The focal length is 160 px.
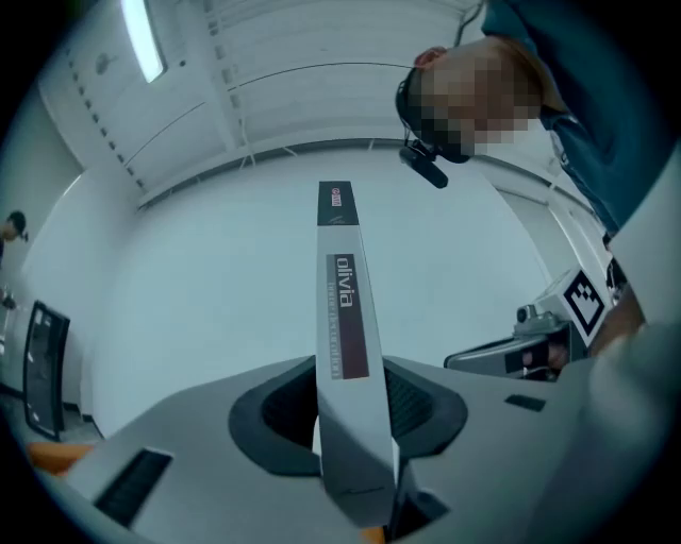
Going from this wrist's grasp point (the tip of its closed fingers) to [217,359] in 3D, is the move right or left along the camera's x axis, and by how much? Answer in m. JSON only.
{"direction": "left", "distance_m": 0.480}

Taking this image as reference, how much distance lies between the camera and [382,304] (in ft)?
1.74

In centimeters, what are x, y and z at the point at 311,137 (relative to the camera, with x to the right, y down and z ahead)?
(-22.0, -97.3, 93.3)

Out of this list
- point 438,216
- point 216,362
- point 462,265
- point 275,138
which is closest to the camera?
point 216,362

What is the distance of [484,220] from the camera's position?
0.66 m

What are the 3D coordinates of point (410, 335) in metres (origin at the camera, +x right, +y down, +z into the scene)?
(0.220, 0.201, 0.479)

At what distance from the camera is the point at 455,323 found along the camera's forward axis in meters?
0.47

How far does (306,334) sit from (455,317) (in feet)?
1.70

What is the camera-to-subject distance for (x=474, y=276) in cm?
53.9

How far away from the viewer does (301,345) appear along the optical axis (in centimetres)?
49.3

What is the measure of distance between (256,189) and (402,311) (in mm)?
1075

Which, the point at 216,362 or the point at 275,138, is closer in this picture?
the point at 216,362

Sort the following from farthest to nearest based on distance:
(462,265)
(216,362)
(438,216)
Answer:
1. (438,216)
2. (462,265)
3. (216,362)

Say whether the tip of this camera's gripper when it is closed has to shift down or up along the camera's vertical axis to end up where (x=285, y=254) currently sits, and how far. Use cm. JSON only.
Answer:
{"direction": "up", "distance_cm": 13.3}

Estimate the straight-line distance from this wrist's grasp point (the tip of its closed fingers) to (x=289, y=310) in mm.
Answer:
485

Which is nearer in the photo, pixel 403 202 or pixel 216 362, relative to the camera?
pixel 216 362

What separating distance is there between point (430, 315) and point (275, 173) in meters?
1.22

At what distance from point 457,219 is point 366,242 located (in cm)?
48.9

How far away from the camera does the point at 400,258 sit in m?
0.60

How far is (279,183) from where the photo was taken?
0.89m

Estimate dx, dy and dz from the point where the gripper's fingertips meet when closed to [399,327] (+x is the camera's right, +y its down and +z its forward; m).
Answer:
(0.179, 0.125, 0.382)

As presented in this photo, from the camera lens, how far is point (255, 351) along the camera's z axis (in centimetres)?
49.0

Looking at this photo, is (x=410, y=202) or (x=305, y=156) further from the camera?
(x=305, y=156)

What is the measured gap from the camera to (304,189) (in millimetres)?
836

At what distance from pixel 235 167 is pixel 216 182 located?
0.22 m

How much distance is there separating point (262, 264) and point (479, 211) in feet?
3.72

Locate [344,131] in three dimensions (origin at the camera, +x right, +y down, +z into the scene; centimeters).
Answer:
(1.5, -100.2, 90.9)
